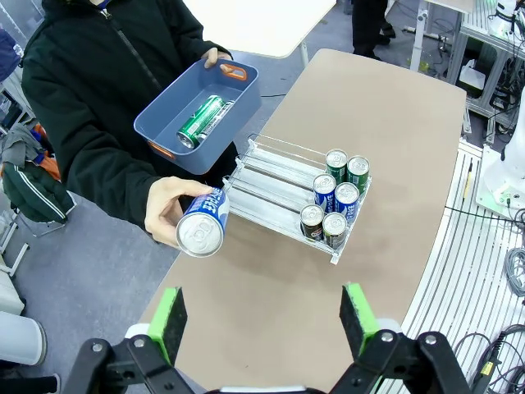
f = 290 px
Query: Which wording, farther from or closer to, turns 'the blue can @ (198,238) is ___ the lens than the green can @ (189,133)' into an incorrect statement?
Result: farther from
Query: From the camera's view, does putting your hand on the left side of the dark can @ (312,213) and pushing move the dark can @ (312,213) toward the green can @ (189,133)?
Result: no
Query: Applying a synthetic depth-of-field filter focused right near the lens, which would lose less detail, the dark can @ (312,213) or the blue can @ (198,238)?
Result: the blue can
Query: Which way in the image would the green can @ (189,133) need to slide to cover the dark can @ (312,213), left or right?
Result: right
